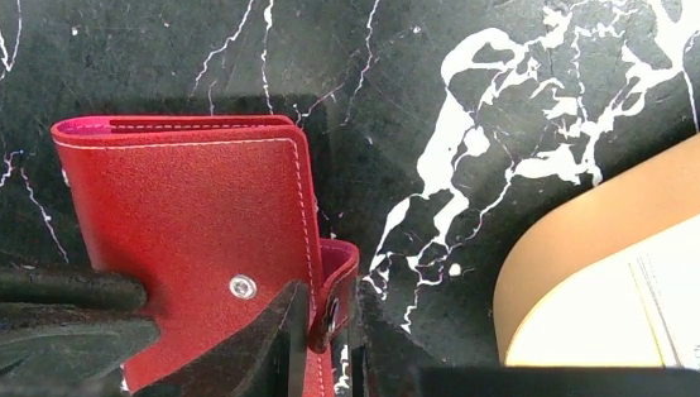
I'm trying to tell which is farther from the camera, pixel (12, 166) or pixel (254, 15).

Pixel (12, 166).

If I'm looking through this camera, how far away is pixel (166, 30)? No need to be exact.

Approx. 16 cm.

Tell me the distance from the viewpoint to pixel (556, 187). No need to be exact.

Approx. 16 cm.

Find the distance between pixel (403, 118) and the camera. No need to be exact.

Approx. 16 cm.

